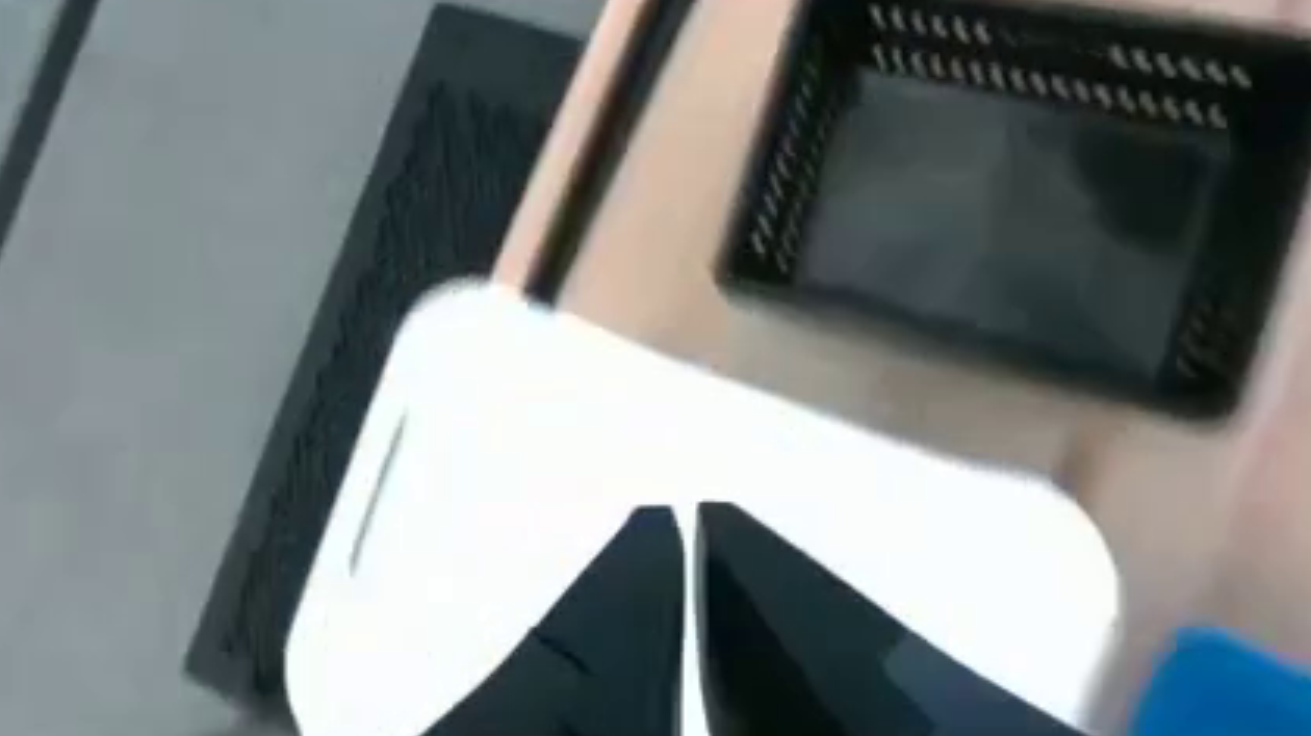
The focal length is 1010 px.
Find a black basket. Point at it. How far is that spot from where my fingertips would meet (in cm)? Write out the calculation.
Where the fingertips would meet: pixel (681, 551), depth ≈ 11.0 cm
Black basket: pixel (1031, 157), depth ≈ 36.0 cm
Ahead = object depth - fingertip depth = 36.0 - 11.0 = 25.0 cm
Right of the fingertips ≈ 14.9 cm
Down from the fingertips ≈ -9.7 cm
Distance = √(ahead² + right² + down²) = √(25.0² + 14.9² + (-9.7)²) = 30.7 cm
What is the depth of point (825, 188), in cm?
38.0
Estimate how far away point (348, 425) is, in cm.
81.0
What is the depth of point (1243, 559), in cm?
36.6
